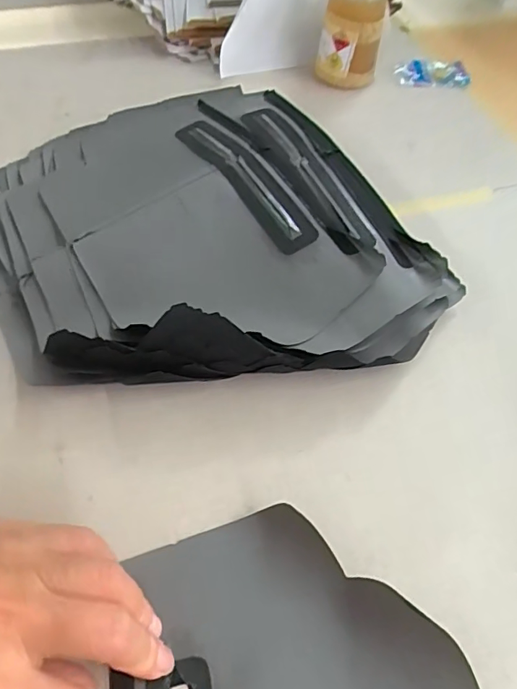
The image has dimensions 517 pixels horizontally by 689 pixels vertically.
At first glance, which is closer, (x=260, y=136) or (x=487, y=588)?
(x=487, y=588)

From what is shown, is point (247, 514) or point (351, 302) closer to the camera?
point (247, 514)

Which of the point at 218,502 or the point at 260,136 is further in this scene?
the point at 260,136

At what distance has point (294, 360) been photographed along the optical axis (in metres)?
0.300

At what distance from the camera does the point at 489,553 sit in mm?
273

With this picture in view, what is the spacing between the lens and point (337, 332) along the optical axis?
31.7 cm

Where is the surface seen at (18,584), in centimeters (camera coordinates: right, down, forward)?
(-9.6, 9.6, 19.8)

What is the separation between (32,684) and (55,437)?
0.136 metres

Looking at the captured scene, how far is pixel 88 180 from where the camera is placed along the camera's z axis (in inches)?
16.43

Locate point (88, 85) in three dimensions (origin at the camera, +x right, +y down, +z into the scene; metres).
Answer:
(-0.200, -0.304, 0.581)

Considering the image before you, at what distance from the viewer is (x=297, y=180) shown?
0.363 metres

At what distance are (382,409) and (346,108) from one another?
352mm

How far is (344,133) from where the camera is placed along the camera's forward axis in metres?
0.487

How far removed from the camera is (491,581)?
263mm

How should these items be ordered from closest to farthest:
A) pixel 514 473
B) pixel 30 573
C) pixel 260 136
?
pixel 30 573, pixel 514 473, pixel 260 136

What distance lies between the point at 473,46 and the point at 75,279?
623mm

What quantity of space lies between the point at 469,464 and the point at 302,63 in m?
0.481

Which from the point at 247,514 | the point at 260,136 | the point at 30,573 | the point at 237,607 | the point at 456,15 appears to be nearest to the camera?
the point at 30,573

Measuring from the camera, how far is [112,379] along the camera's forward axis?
0.997ft

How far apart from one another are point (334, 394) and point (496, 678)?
16.5cm

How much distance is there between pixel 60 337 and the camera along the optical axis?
28.9 centimetres

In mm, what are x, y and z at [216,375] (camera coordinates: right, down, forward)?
(-26, 19, 306)

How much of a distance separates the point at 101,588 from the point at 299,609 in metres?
0.099
